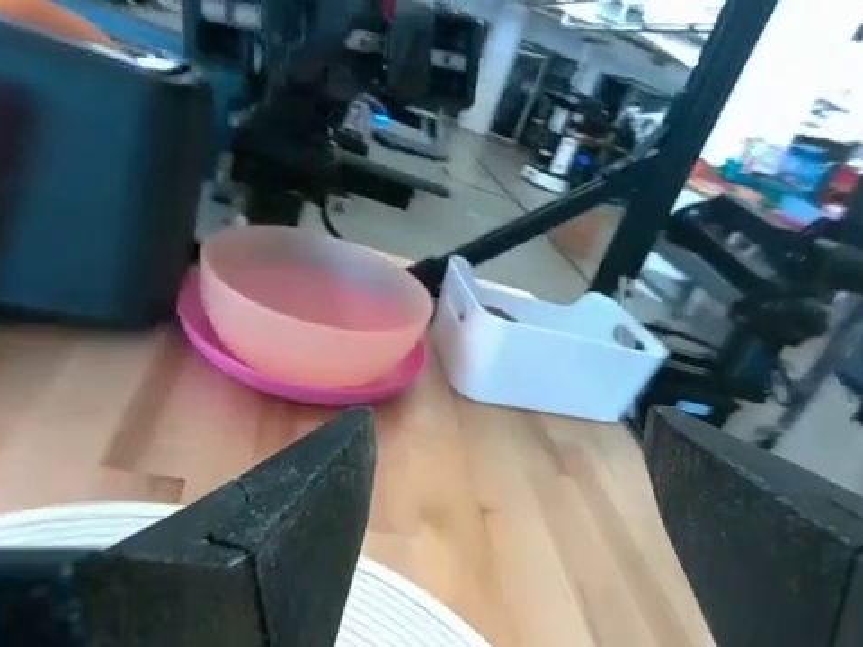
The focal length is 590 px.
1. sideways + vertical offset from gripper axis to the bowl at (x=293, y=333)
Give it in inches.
4.5 inches left; 2.8 inches down
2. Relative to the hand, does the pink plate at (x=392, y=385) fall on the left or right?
Left
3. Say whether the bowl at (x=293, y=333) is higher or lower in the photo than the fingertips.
Higher
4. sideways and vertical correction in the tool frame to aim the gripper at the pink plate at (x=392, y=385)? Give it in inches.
2.4 inches left; 5.1 inches down
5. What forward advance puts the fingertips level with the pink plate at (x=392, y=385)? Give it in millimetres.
~291 millimetres
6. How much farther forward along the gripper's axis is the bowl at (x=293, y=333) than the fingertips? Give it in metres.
~0.244 metres
